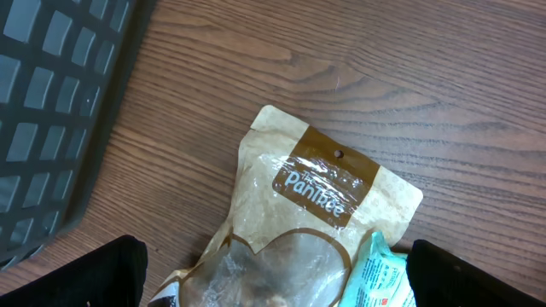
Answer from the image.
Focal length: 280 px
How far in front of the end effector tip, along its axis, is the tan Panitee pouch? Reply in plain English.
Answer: 11.4 centimeters more.
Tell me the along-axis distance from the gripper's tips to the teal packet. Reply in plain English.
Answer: Close to 7.0 centimeters.
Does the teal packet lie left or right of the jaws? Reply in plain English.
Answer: Right, judging by the image.
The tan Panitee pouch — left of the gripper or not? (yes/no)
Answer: no
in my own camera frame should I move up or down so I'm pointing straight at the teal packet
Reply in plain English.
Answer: Down from the camera's view.
